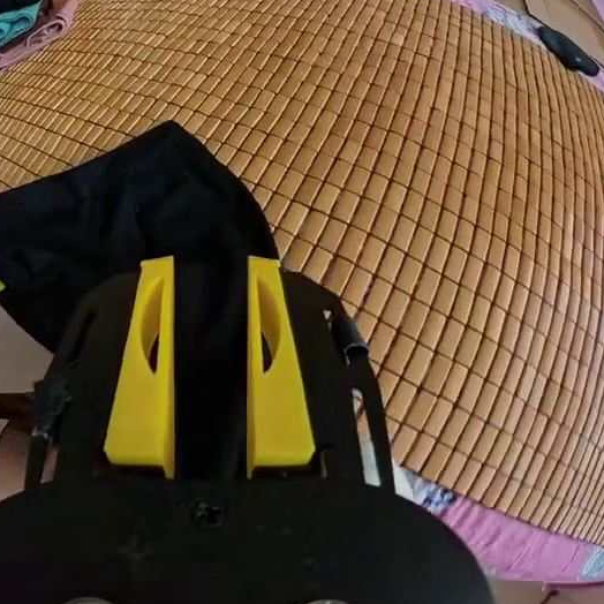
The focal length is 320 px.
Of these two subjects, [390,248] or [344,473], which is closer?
[344,473]

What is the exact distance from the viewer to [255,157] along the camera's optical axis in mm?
400

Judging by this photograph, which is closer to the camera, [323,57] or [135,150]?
[135,150]

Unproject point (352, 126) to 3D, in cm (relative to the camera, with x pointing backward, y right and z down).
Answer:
(-42.5, 8.3, -24.5)

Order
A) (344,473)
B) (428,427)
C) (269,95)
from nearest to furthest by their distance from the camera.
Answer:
(344,473)
(428,427)
(269,95)

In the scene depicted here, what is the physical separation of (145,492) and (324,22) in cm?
69.2

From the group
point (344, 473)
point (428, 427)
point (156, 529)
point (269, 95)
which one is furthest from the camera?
point (269, 95)

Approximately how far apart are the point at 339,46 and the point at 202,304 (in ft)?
1.603

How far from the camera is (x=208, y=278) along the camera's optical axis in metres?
0.355

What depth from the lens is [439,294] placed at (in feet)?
1.227

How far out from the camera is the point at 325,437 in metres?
0.069

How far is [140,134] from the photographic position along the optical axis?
398 millimetres

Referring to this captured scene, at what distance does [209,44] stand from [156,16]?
19.4 centimetres

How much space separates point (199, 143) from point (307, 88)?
7.72 inches

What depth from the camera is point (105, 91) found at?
41.4 centimetres

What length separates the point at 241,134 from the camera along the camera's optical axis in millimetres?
409

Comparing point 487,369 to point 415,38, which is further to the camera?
point 415,38

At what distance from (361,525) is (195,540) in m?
0.028

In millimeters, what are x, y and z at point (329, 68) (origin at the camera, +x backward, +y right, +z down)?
(-444, 65, -369)

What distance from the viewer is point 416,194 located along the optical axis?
0.398 meters

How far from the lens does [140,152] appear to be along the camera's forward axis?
36.6 centimetres

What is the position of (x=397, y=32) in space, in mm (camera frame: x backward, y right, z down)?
(-470, 213, -478)

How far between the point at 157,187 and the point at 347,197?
245mm
